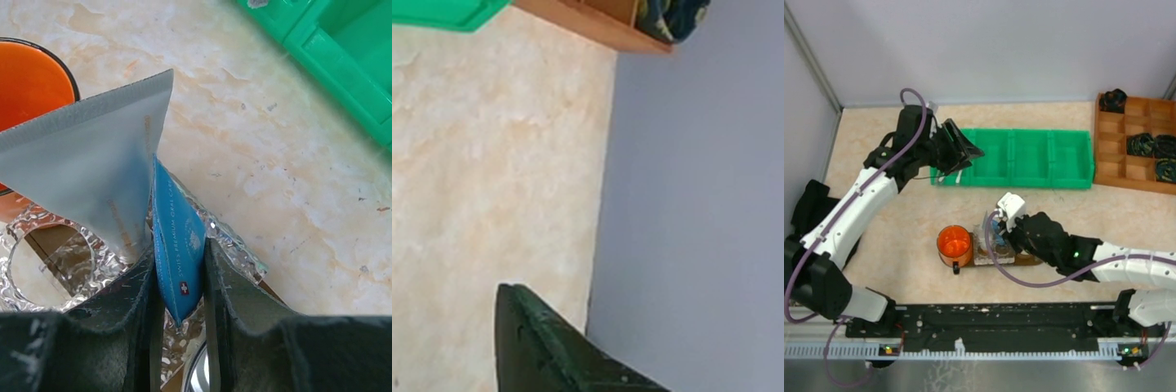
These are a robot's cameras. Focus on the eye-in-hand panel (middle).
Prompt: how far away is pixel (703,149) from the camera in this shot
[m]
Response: That's 0.800 metres.

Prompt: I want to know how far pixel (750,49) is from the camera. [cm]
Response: The camera is 77.3 centimetres from pixel (750,49).

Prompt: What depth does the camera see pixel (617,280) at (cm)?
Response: It's 85.2 centimetres away.

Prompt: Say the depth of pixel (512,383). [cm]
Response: I'd estimate 12.9 centimetres.

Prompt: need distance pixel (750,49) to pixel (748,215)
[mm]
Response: ~144 millimetres

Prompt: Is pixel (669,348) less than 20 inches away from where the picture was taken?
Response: No

